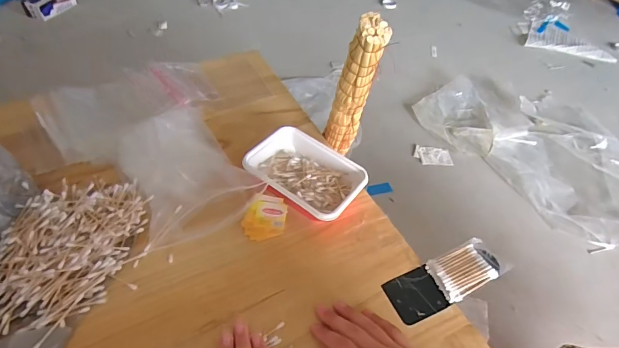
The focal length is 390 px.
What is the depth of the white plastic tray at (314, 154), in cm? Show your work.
Edge pixels: (262, 140), (351, 202)
Actual size ≈ 16.6 cm
Size in the image = √((351 − 262)² + (202 − 140)²) = 108 px
Depth = focal length × actual size ÷ size in the image = 390 × 16.6 ÷ 108 = 59.9 cm
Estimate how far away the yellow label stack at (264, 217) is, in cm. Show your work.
Edge pixels: (242, 218), (286, 218)
Actual size ≈ 6.2 cm
Size in the image = 286 − 242 = 44 px
Depth = focal length × actual size ÷ size in the image = 390 × 6.2 ÷ 44 = 55.0 cm
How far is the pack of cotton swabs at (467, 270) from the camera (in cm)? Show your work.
Edge pixels: (439, 289), (493, 254)
Actual size ≈ 8.7 cm
Size in the image = √((493 − 439)² + (289 − 254)²) = 64 px
Depth = focal length × actual size ÷ size in the image = 390 × 8.7 ÷ 64 = 53.0 cm
